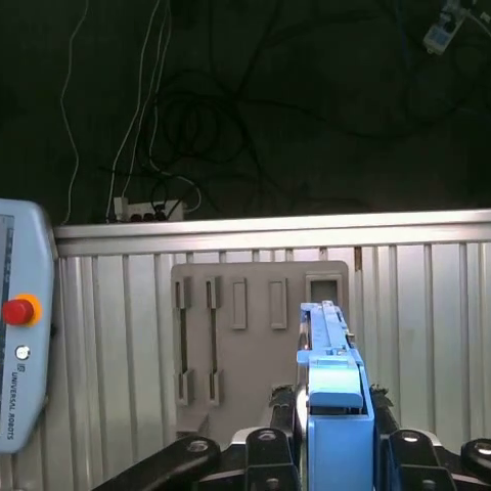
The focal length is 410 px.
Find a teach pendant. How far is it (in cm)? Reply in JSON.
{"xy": [6, 327], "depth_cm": 46.3}
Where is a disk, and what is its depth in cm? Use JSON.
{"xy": [330, 369], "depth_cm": 14.2}
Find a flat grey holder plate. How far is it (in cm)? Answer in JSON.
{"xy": [241, 349], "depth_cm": 47.2}
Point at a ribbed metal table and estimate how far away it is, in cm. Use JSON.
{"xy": [482, 339], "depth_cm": 46.4}
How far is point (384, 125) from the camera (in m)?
1.279
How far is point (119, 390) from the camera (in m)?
0.494
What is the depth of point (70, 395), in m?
0.498
